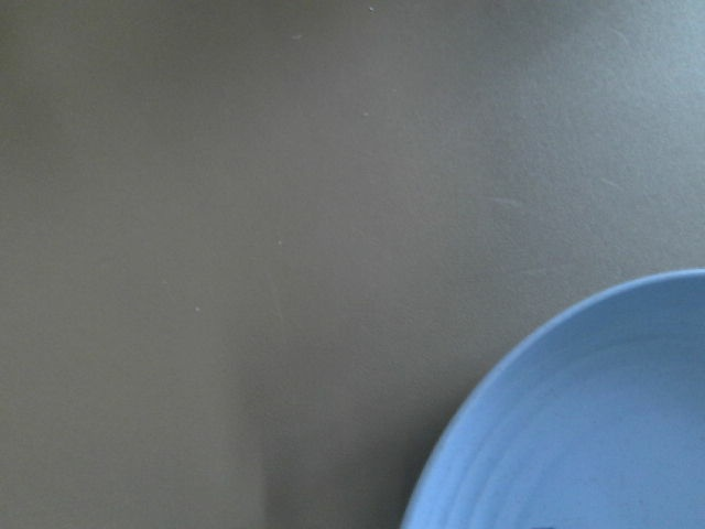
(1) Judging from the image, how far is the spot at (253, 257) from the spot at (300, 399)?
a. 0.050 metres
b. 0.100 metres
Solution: a. 0.050 metres
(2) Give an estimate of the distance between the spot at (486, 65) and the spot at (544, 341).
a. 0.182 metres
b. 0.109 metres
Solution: b. 0.109 metres
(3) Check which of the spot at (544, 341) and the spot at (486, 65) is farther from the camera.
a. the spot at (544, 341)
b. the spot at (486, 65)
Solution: b. the spot at (486, 65)
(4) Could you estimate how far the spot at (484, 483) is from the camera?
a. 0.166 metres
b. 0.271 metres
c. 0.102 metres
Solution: a. 0.166 metres
